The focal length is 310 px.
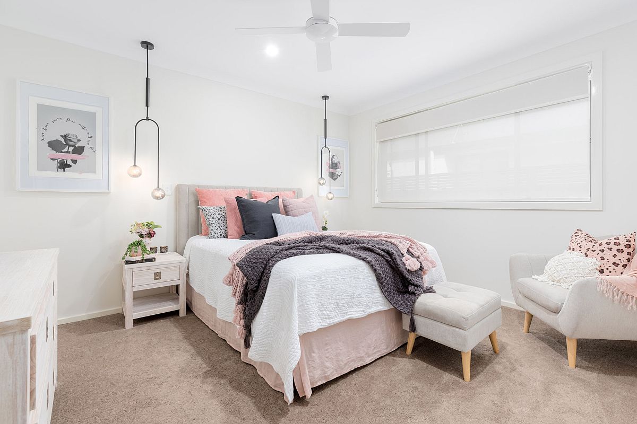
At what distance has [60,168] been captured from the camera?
105 inches

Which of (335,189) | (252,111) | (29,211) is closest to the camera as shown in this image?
(29,211)

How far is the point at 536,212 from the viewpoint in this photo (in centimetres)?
293

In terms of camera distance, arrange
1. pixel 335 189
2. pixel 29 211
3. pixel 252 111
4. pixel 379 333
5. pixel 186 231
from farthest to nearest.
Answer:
pixel 335 189, pixel 252 111, pixel 186 231, pixel 29 211, pixel 379 333

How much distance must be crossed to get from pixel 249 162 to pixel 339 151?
62.0 inches

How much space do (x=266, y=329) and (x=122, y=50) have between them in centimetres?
298

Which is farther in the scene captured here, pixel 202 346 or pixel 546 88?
pixel 546 88

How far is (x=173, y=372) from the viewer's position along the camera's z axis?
1925mm

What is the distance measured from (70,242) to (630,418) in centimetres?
398

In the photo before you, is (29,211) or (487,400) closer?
(487,400)

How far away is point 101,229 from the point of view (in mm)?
2863

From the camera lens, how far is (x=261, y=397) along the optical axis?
1.66m

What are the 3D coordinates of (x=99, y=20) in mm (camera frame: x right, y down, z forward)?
(-1796, -1570, 2518)

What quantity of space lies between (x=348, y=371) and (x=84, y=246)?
2.56 meters

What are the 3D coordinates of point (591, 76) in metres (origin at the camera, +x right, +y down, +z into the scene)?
(2.32, -1.16, 2.62)

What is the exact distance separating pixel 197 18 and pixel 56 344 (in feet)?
8.12

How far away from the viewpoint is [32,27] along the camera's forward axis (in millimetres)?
2541

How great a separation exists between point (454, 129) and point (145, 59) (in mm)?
3431

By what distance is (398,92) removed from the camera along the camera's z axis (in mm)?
4109

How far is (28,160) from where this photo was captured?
2.53 m

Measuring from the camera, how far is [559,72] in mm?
2777

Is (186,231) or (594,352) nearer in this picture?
(594,352)

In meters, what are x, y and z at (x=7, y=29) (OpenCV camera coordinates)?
(-2.51, -1.47, 2.47)
